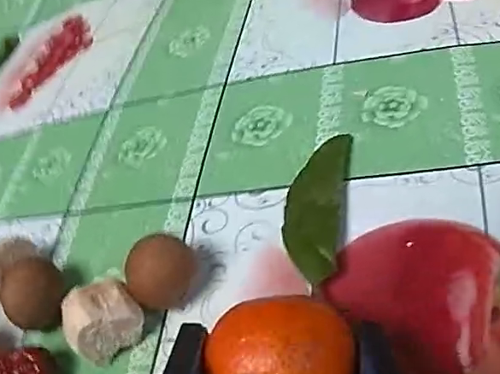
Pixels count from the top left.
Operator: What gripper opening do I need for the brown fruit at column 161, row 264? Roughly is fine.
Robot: I'd put it at 2 centimetres.
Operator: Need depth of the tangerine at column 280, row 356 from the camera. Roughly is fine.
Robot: It's roughly 10 centimetres from the lens.
